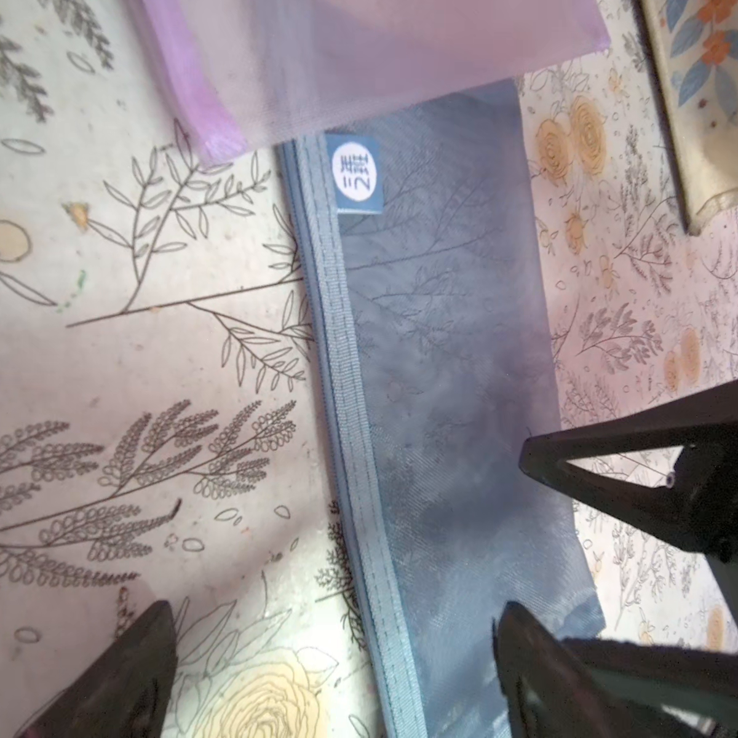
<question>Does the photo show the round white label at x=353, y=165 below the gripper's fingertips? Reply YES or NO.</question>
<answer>NO.</answer>
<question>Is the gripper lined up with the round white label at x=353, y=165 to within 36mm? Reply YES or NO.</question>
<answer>NO.</answer>
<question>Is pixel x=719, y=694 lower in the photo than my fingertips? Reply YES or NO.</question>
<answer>YES.</answer>
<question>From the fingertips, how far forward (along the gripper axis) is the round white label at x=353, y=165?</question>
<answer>That'd be 8.1cm.</answer>
